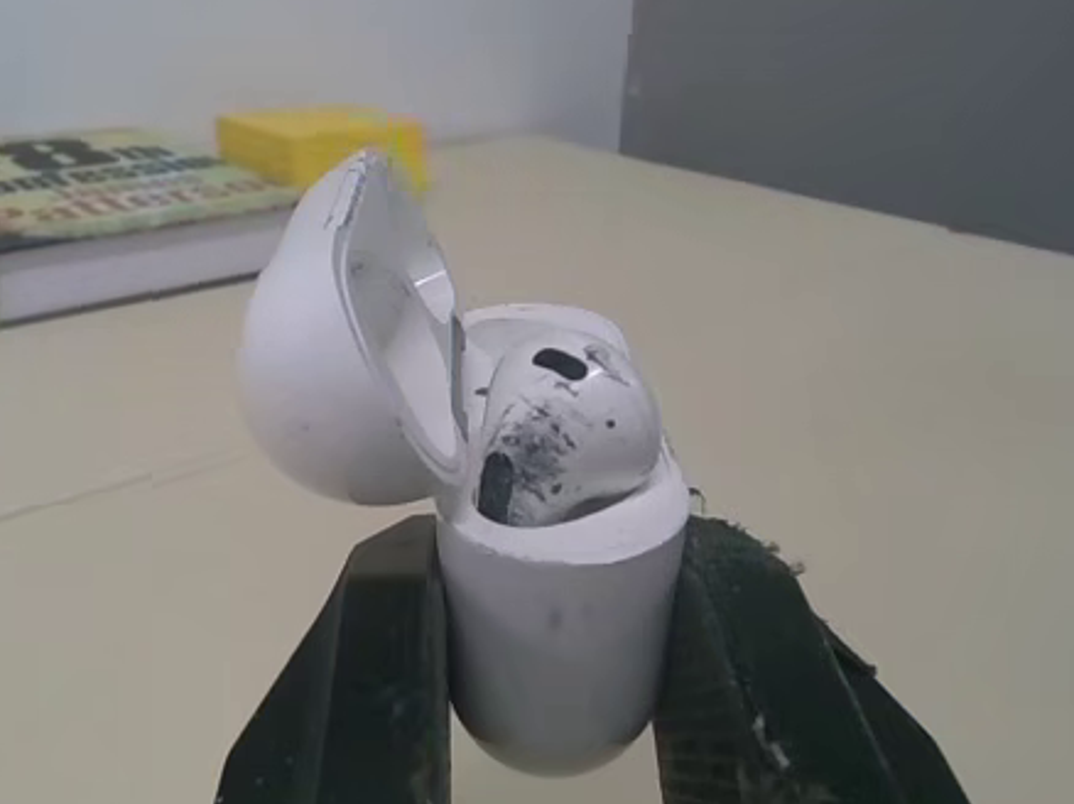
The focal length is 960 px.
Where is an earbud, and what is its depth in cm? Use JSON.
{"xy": [572, 422], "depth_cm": 7.4}
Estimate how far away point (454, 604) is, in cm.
7.8
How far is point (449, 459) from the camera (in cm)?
7.4
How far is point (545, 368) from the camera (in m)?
0.076
